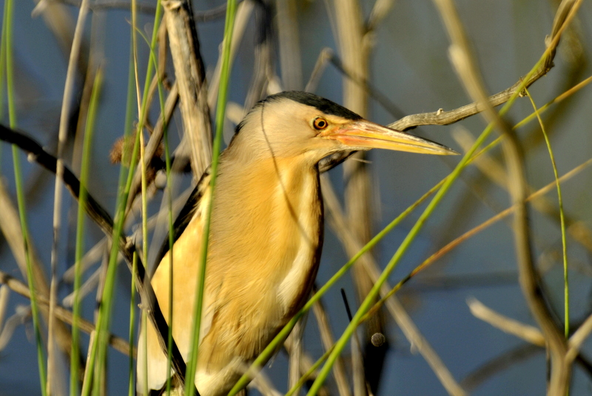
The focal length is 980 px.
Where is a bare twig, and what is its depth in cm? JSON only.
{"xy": [505, 323], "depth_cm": 40.2}
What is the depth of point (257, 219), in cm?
53.5
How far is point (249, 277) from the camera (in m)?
0.53
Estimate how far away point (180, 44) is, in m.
0.54
